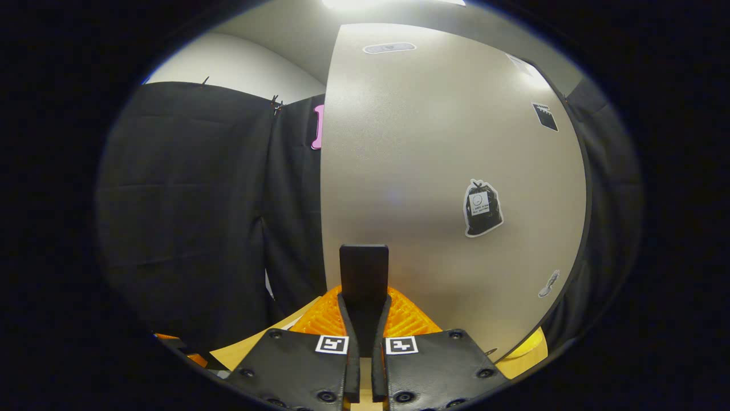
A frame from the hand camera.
[INFO] sensor-to-point at x=514, y=242 distance (millimetres): 135
[INFO] sensor-to-point at x=317, y=173 distance (millimetres): 924
[INFO] sensor-to-point at x=451, y=117 distance (millimetres): 148
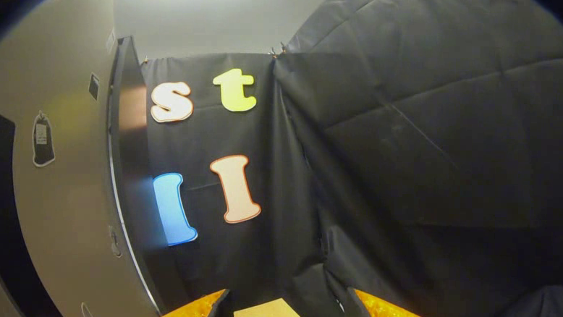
[INFO] sensor-to-point at x=397, y=51 distance (millimetres): 502
[INFO] sensor-to-point at x=351, y=257 distance (millimetres): 889
[INFO] sensor-to-point at x=362, y=53 distance (millimetres): 621
